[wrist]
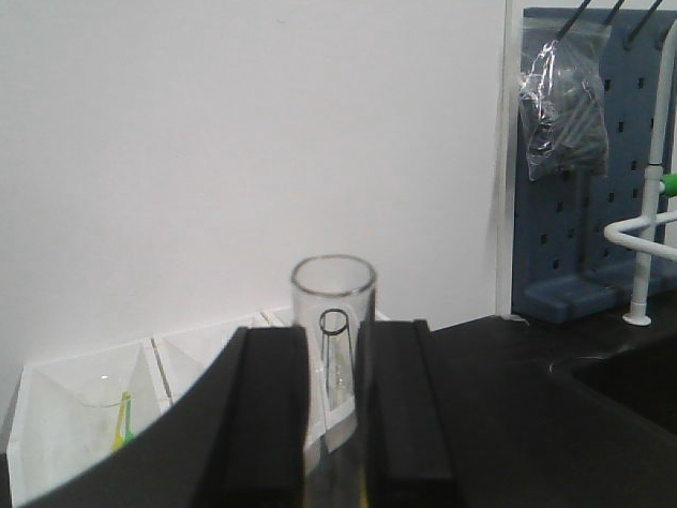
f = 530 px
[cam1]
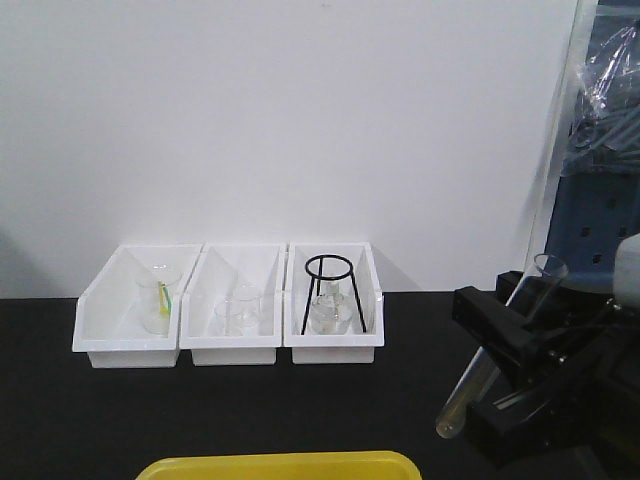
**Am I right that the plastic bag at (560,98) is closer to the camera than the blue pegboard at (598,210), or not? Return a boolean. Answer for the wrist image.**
True

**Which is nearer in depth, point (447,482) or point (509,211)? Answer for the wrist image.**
point (447,482)

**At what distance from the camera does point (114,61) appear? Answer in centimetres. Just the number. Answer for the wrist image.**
62.7

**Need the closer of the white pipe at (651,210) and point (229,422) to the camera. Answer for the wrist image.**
point (229,422)

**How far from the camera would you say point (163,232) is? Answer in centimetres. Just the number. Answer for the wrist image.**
70.8

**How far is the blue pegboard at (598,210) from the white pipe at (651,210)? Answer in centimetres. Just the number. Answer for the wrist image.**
14.3

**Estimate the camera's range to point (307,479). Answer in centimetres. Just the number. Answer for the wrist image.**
10.1

